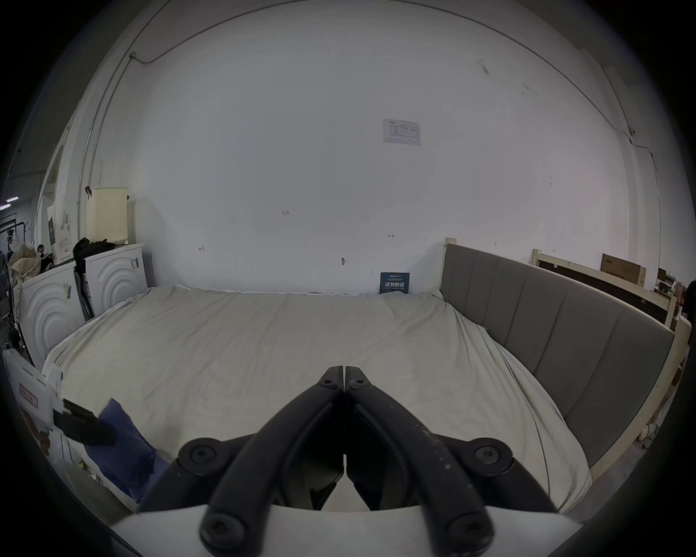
Along the camera's viewing axis, the surface at (278, 339) is 0.669 metres out.
The estimated distance from the surface at (192, 272) to the surface at (243, 256) is 0.488 metres.
Subtracting the depth of the surface at (389, 343) from that of the surface at (334, 147) gives 0.380 metres.
From the surface at (278, 339) to the surface at (334, 147) it is 1.040 metres.
Of the surface at (266, 342) and the surface at (243, 256), the camera is closer to the surface at (266, 342).
Seen from the camera, the surface at (505, 147) lies at a depth of 0.966 metres.
The surface at (192, 272) is at a depth of 1.231 metres.
